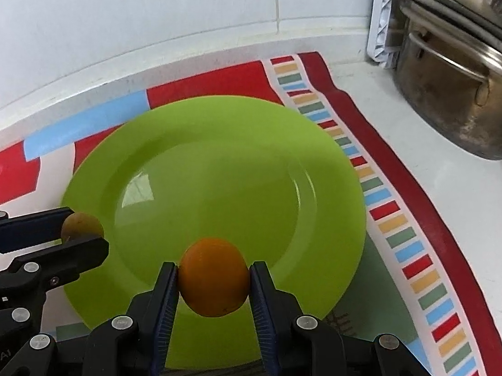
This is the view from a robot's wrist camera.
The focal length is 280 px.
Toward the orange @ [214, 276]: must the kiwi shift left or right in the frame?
right

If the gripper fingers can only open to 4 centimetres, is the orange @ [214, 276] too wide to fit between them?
no

